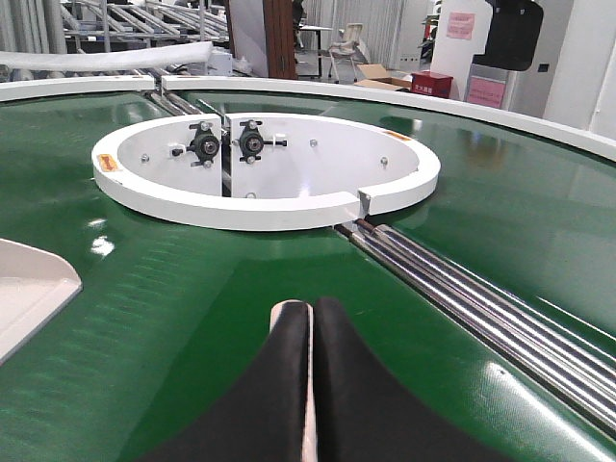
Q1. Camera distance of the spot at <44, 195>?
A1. 0.734 metres

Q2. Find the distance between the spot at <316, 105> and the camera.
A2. 1.561 metres

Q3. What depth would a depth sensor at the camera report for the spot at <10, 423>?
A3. 0.358 metres

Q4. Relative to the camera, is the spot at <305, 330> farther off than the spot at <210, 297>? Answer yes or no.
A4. no

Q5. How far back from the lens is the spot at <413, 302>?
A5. 0.543 metres

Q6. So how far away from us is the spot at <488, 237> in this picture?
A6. 0.720 metres

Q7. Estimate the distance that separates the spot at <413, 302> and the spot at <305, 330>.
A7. 0.468 metres

